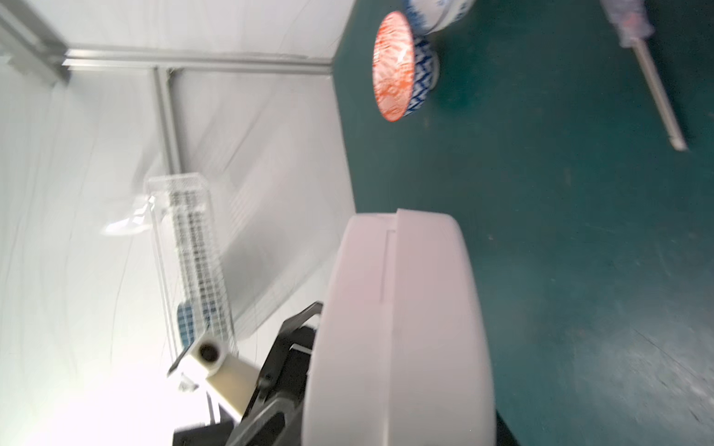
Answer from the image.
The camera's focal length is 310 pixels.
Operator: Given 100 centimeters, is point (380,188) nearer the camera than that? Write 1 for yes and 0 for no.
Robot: 1
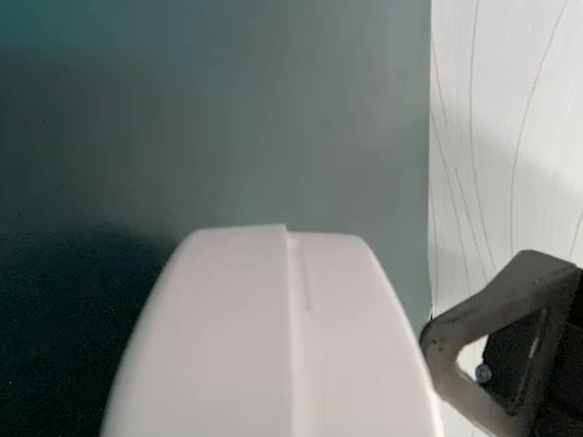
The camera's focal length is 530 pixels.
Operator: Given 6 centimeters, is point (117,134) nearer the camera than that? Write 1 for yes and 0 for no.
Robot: 0
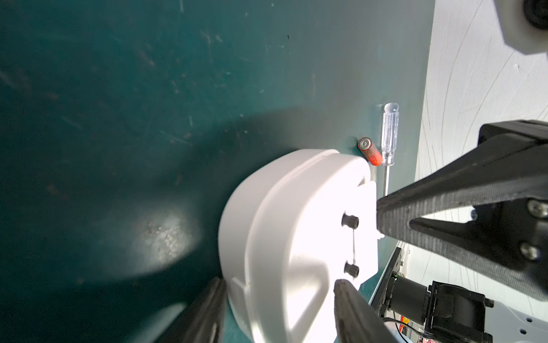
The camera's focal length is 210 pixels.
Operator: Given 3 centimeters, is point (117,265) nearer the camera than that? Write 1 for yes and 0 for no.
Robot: 0
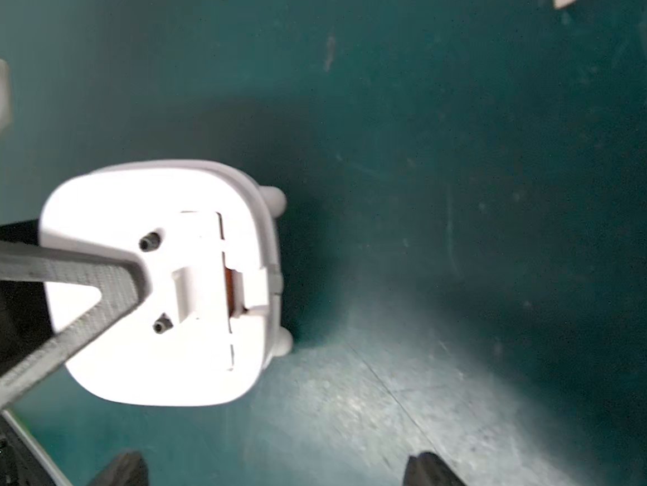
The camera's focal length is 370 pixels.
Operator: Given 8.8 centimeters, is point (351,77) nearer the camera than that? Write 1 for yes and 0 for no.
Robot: 0
